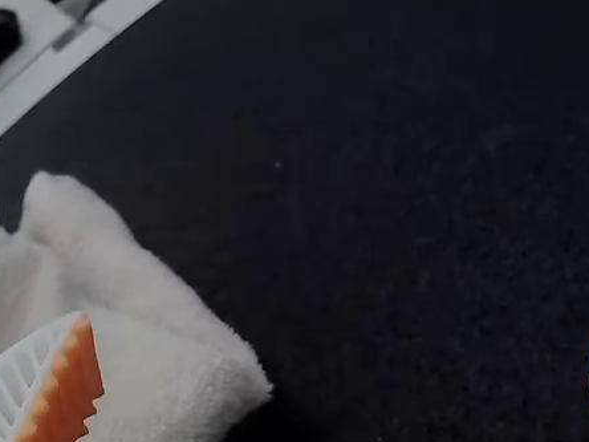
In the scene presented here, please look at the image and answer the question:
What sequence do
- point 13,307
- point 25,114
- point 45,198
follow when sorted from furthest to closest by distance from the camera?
point 25,114 → point 45,198 → point 13,307

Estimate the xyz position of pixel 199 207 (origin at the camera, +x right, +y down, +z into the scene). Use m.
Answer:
(-0.043, -0.006, 0.331)

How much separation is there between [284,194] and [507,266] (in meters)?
0.112

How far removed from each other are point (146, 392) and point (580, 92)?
189mm

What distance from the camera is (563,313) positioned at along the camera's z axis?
0.199 metres

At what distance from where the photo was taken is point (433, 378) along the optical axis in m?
0.207

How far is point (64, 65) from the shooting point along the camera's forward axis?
0.664m

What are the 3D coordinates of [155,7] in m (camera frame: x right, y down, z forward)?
(-0.117, -0.177, 0.578)

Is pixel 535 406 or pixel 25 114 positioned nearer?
pixel 535 406

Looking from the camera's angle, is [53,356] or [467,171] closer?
[53,356]

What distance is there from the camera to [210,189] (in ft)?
1.109

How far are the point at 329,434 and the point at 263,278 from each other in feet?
0.264

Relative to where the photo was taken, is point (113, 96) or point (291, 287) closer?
point (291, 287)

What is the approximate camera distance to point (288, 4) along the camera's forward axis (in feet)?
1.462

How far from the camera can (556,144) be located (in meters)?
0.247

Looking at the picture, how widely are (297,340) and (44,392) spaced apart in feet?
0.483

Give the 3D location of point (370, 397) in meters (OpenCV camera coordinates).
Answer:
(0.022, 0.053, 0.213)

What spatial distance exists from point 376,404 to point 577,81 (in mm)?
148

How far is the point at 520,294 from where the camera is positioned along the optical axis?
0.694 ft

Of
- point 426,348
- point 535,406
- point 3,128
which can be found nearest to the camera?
point 535,406

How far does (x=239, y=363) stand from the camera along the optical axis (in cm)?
21.1

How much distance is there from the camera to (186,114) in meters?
0.405

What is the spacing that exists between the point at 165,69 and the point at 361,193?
0.773ft
